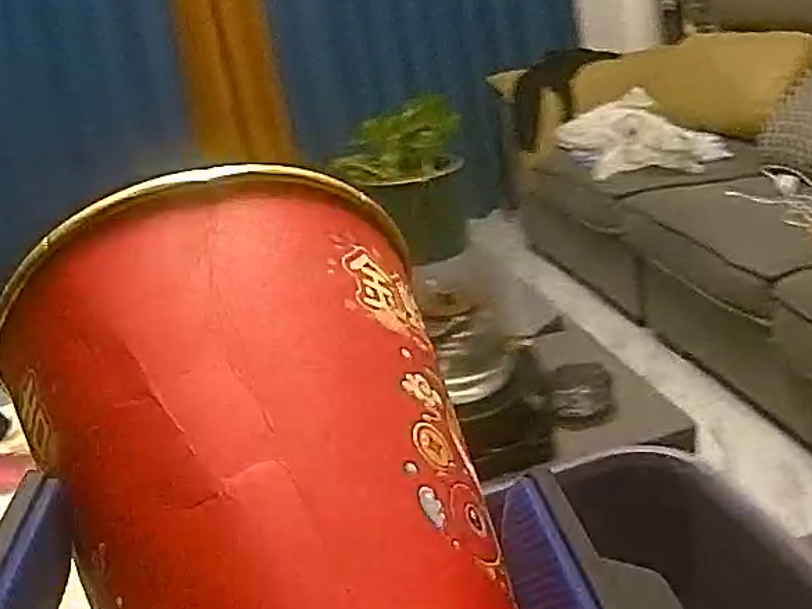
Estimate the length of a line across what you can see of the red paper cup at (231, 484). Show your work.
Actual size ≈ 5.5 cm
Endpoints: (77, 540), (449, 407)
Size in the image = sqrt((449 - 77)^2 + (540 - 407)^2) = 395 px
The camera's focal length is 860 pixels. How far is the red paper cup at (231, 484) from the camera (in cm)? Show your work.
Depth = focal length * actual size / size in the image = 860 * 5.5 / 395 = 12.0 cm
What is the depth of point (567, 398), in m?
1.14
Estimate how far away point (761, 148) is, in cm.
204.8
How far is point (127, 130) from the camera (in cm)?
321.2
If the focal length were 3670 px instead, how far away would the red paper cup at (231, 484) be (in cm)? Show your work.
Depth = focal length * actual size / size in the image = 3670 * 5.5 / 395 = 51.1 cm
